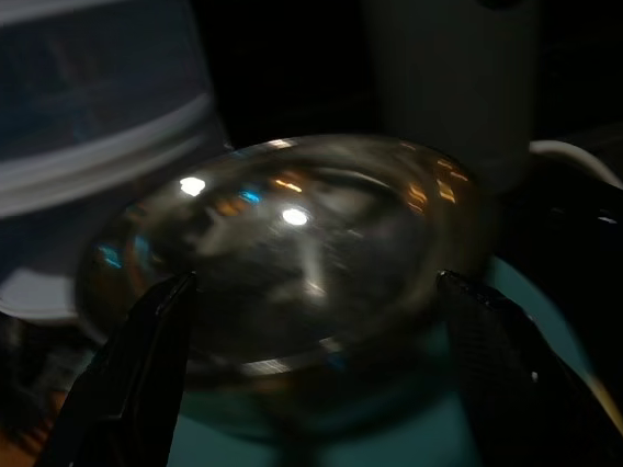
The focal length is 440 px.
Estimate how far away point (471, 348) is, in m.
0.09
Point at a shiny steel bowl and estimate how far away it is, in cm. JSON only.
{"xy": [317, 239], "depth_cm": 22.4}
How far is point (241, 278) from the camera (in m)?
0.22
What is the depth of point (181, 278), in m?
0.10
